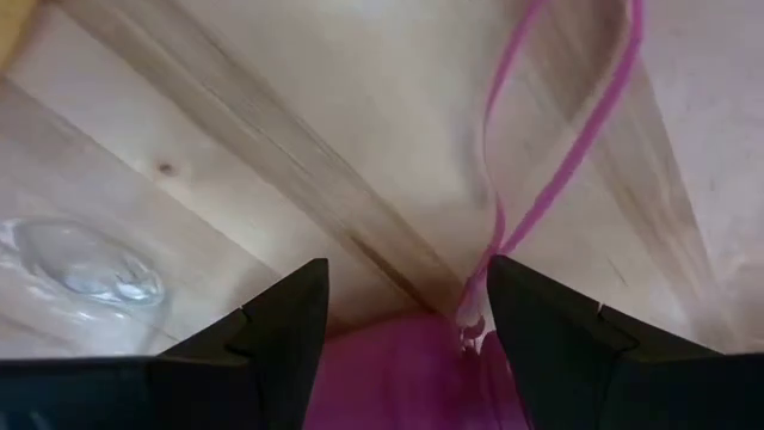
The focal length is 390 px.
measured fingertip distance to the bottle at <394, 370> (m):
0.04
